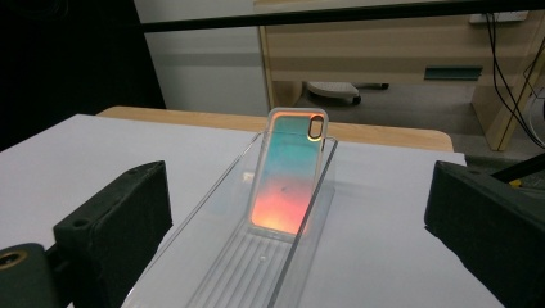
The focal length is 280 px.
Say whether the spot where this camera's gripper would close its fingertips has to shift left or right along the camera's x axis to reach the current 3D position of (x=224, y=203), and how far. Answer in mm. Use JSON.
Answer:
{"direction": "left", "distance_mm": 58}

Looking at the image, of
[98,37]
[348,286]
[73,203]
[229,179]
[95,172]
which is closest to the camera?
[348,286]

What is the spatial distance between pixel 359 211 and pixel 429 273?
0.303 feet

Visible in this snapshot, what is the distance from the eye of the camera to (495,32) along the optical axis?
42.69 inches

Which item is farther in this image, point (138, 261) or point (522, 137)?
point (522, 137)

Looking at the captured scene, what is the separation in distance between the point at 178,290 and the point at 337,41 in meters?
1.344

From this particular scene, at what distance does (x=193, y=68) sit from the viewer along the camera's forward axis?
1717 millimetres

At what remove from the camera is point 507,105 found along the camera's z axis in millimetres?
1218

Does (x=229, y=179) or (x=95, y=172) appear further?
(x=95, y=172)

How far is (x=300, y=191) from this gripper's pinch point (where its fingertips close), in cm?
19.6

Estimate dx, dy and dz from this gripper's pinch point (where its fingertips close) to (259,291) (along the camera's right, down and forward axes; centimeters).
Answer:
(-2.0, 11.7, 13.7)

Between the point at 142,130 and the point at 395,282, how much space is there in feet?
1.695

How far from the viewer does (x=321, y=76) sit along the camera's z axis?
1.474m

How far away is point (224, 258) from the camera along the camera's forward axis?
0.928ft

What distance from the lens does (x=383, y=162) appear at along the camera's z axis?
0.385 meters

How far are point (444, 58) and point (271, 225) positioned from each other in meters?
1.285

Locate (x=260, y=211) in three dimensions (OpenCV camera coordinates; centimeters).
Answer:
(-1.3, 6.4, 31.3)

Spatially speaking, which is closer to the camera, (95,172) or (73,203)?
(73,203)

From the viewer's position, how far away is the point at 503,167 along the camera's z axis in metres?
1.261

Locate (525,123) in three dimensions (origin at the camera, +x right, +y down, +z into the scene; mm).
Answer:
(1119, -133, 1224)

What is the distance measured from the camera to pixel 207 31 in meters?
1.542

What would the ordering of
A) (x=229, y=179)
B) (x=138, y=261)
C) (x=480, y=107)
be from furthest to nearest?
(x=480, y=107), (x=229, y=179), (x=138, y=261)

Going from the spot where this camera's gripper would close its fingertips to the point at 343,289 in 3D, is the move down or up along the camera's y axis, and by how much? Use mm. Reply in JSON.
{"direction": "down", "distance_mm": 112}

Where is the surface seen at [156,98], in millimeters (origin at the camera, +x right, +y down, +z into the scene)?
(-677, -327, 1629)

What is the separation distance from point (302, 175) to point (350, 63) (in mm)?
1224

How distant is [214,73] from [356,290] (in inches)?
63.71

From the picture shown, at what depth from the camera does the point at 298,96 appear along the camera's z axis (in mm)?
2086
